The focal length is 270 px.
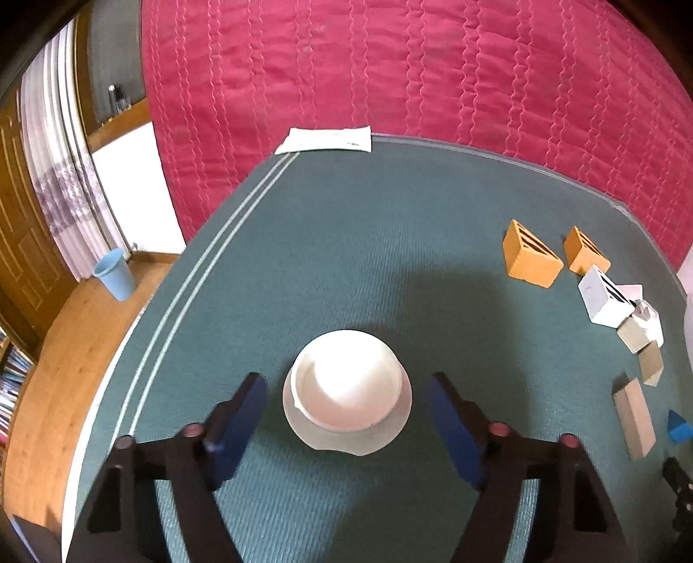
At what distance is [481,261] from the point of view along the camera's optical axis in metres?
0.193

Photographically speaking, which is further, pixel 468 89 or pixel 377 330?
pixel 468 89

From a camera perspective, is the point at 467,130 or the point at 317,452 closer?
the point at 317,452

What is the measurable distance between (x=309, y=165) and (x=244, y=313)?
243 mm

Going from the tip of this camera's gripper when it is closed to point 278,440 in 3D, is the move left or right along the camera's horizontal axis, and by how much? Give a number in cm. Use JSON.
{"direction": "left", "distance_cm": 3.3}

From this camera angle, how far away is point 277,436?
0.116m

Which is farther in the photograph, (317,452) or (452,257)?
(452,257)

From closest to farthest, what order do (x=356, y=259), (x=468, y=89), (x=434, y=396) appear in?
(x=434, y=396) → (x=356, y=259) → (x=468, y=89)

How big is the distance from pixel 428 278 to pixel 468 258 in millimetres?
46

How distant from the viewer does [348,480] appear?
0.336ft

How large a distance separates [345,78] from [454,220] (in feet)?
1.197

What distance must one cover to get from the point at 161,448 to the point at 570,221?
1.401 ft

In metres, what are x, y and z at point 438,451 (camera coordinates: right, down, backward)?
(0.044, 0.071, -0.110)

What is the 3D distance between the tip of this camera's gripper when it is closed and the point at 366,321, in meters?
0.039

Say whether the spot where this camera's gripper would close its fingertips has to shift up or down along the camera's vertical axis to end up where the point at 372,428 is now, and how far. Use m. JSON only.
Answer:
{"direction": "down", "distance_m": 0.022}

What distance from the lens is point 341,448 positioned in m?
0.110

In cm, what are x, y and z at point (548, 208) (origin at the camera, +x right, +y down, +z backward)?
(26.6, -12.7, -26.4)

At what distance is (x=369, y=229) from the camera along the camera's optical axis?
0.717ft

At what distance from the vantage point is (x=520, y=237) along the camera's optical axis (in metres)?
0.168

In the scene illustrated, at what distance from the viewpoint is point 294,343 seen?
0.492 feet

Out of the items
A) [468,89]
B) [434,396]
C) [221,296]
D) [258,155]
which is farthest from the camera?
[258,155]

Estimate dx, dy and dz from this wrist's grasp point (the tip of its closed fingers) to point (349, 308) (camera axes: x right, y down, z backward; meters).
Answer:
(0.001, -0.032, -0.035)

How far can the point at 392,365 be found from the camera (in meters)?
0.116

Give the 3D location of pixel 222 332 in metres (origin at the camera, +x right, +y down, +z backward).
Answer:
(-0.079, 0.018, -0.155)

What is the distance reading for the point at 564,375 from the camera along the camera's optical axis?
12.8 centimetres

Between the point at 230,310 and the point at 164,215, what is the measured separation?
1342mm

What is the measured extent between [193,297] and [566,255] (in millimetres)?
339
